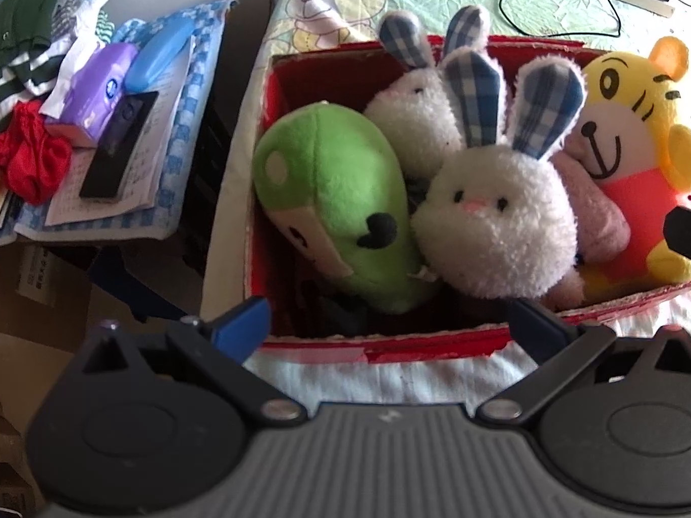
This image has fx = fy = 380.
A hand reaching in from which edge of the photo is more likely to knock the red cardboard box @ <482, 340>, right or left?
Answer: right
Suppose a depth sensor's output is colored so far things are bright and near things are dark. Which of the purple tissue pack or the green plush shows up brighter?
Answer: the purple tissue pack
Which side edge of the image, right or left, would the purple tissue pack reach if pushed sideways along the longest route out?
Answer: right
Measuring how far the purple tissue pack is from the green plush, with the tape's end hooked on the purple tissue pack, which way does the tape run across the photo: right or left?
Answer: right
